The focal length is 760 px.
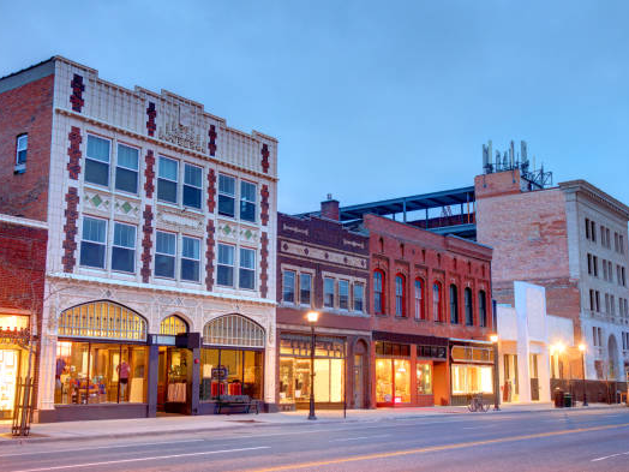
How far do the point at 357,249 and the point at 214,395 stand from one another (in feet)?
41.9

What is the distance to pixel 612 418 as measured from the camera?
34.2 metres

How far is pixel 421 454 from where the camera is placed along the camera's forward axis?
1696 cm

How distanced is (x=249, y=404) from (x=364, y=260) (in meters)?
12.2

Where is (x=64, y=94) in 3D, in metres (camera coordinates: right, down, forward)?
(-9.30, -5.26, 28.09)

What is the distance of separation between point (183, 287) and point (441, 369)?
2166cm

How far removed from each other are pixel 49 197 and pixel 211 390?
10893 mm

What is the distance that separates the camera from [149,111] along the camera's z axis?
31271mm

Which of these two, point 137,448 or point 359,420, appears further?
point 359,420

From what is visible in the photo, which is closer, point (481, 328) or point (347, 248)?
point (347, 248)

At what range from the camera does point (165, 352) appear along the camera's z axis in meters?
32.3

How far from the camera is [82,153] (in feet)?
93.9

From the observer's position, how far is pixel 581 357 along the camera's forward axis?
65.7m

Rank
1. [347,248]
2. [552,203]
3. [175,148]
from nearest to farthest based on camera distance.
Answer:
[175,148], [347,248], [552,203]

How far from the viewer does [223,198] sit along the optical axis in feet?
112

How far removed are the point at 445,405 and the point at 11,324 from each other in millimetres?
28344

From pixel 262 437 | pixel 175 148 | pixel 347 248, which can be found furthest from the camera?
pixel 347 248

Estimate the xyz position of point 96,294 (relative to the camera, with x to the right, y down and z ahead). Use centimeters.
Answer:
(-818, 221, 2841)

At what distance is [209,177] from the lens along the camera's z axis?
33.6 meters

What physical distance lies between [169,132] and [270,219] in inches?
270

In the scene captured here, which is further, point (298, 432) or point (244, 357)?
point (244, 357)

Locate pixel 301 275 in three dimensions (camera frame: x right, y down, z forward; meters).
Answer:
(-0.63, 1.98, 37.96)

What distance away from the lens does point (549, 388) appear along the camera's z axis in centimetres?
5876
